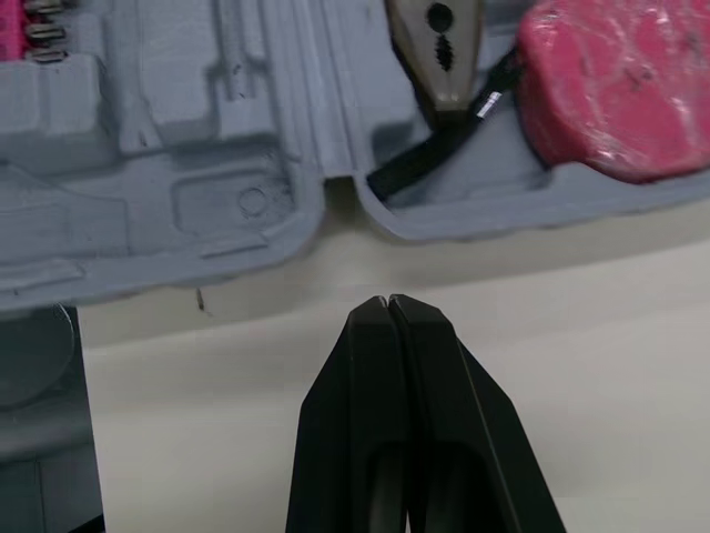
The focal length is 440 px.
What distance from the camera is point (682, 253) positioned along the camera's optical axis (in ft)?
0.432

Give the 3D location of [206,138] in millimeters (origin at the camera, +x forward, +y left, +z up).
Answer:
(115, 40, 35)

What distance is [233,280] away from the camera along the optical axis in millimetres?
121

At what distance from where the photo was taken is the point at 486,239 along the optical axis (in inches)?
5.02

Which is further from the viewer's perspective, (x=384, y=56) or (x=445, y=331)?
(x=384, y=56)

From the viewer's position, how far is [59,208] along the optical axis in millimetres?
118

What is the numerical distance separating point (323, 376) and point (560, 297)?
0.283 ft

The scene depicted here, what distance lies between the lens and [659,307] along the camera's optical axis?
0.128 metres

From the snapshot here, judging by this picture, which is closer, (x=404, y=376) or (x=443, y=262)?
(x=404, y=376)

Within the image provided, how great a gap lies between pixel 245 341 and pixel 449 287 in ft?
0.194

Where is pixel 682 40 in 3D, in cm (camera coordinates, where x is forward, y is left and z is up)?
(11.8, -8.9, 6.3)

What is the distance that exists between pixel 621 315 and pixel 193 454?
12.7 cm

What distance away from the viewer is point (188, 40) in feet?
0.375

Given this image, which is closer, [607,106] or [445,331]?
[445,331]

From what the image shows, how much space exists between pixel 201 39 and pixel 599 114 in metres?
0.107

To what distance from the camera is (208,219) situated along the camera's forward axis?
119 mm

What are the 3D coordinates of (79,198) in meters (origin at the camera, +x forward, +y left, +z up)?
(0.119, 0.076, 0.020)

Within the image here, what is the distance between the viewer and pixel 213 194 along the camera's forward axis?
0.395 ft

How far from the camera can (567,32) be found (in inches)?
4.60

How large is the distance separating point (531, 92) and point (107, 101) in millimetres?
116

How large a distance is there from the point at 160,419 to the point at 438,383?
8.6 cm
